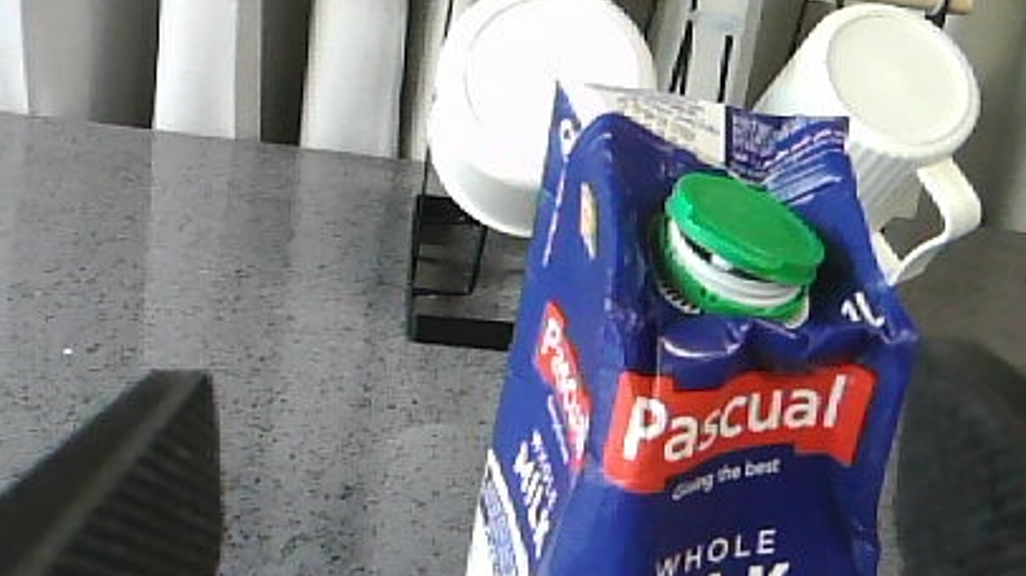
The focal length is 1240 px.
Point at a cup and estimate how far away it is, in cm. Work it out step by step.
Location: (873, 66)
Endpoints: (818, 26), (974, 228)
Apparent size = √((974 - 818)² + (228 - 26)²) = 255 px
Actual size ≈ 10.0 cm
Depth = focal length × actual size / apparent size = 1240 × 10.0 / 255 = 48.6 cm
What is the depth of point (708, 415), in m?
0.212
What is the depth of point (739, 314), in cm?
21.6
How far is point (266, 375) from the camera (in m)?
0.495
